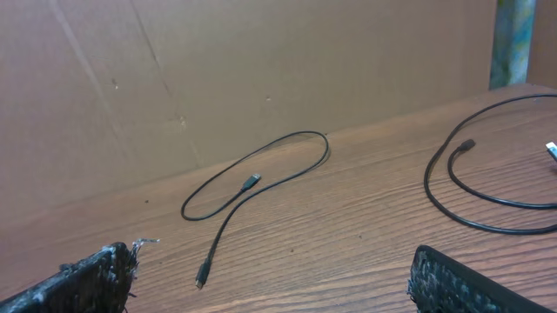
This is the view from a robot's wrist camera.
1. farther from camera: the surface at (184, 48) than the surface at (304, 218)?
yes
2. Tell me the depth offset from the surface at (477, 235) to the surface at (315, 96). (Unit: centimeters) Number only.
30.3
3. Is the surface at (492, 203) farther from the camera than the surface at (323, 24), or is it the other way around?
surface at (323, 24)
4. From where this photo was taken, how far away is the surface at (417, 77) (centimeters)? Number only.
59.2
